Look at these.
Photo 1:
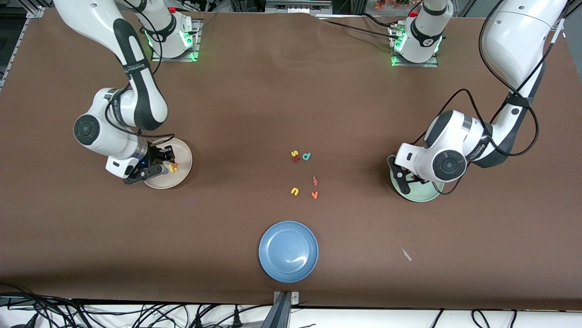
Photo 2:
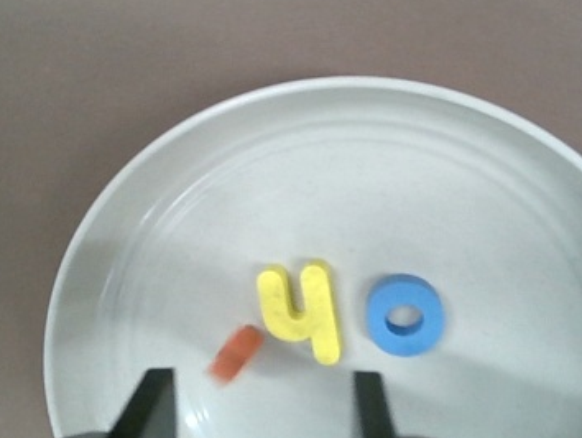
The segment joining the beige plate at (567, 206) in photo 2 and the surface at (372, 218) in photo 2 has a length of 58 millimeters.
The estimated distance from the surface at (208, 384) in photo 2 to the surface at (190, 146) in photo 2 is 87 millimeters.
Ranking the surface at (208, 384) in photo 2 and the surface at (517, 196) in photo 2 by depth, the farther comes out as the surface at (208, 384) in photo 2.
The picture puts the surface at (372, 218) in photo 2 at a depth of 201 millimeters.
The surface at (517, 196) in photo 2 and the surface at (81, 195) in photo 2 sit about 145 millimeters from each other.
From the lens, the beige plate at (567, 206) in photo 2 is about 182 millimeters away.
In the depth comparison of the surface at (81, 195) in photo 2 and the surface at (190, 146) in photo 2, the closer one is the surface at (190, 146) in photo 2.
